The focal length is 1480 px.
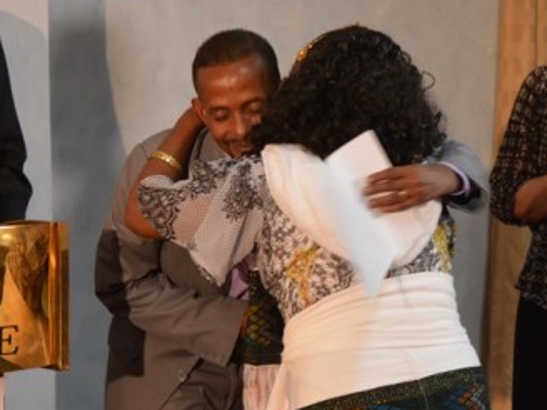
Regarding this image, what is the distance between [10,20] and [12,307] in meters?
1.41

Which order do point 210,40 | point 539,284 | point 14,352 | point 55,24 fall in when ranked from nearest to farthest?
1. point 14,352
2. point 210,40
3. point 539,284
4. point 55,24

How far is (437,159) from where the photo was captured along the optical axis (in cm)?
245

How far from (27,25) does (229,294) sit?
1026mm

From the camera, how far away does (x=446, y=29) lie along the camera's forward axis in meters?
4.57

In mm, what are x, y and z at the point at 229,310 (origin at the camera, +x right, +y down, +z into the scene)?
(-82, 196, 2743)

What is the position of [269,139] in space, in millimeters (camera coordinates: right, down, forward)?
(-6, -104, 2346)

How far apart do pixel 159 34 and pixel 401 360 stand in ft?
6.47

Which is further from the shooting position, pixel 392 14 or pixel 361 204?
pixel 392 14

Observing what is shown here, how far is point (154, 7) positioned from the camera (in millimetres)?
4023

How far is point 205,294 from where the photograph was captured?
2796 millimetres

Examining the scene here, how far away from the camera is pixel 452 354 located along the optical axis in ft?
7.57

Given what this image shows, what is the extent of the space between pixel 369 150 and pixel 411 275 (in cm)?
21

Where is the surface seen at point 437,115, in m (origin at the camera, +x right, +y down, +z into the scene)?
(0.27, -0.15, 2.42)

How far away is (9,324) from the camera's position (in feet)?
7.21

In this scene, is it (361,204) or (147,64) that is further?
(147,64)

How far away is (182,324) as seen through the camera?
2765 mm

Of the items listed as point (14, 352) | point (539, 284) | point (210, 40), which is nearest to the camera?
point (14, 352)

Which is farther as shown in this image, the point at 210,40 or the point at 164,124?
the point at 164,124

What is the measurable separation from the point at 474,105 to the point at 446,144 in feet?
7.07

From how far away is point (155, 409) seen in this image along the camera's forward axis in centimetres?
281

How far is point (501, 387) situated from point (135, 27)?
160 centimetres

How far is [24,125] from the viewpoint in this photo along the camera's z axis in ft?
11.4
